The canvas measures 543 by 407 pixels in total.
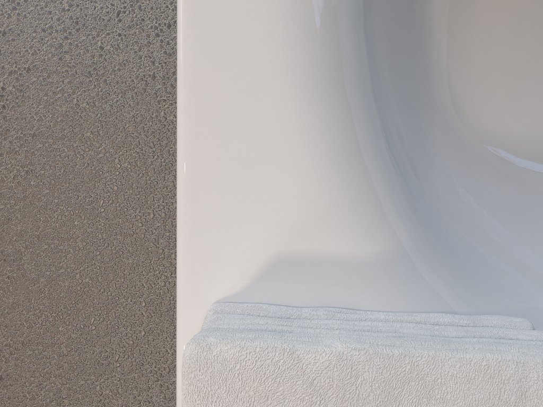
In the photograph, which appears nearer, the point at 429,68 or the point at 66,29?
the point at 429,68

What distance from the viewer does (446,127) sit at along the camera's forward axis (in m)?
0.90

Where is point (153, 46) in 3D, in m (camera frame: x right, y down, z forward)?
(-0.24, -0.31, 0.96)

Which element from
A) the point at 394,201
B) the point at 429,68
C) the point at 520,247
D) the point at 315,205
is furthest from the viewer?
the point at 429,68

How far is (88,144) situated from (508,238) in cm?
80

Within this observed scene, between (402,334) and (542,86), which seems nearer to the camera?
(402,334)

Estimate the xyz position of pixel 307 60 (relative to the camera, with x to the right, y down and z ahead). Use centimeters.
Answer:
(4, -14, 46)

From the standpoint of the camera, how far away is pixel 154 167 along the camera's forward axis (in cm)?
96

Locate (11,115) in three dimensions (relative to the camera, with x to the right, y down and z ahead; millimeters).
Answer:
(-531, -170, 961)

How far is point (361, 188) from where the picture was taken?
47cm

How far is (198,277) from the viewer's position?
46 cm

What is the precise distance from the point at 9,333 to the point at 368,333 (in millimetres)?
857

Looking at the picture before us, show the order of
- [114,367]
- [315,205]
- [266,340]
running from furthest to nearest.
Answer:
[114,367], [315,205], [266,340]

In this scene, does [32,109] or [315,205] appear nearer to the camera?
[315,205]

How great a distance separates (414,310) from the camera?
1.51 feet

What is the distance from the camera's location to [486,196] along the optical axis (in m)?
0.83

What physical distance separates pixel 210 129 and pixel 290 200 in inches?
4.1

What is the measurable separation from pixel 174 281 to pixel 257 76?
1.99 feet

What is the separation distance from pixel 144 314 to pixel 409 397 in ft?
2.40

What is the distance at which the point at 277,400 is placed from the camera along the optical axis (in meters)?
0.33

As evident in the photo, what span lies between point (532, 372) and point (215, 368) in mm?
219

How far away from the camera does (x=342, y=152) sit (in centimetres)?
47

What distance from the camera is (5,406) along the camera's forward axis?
0.96 metres
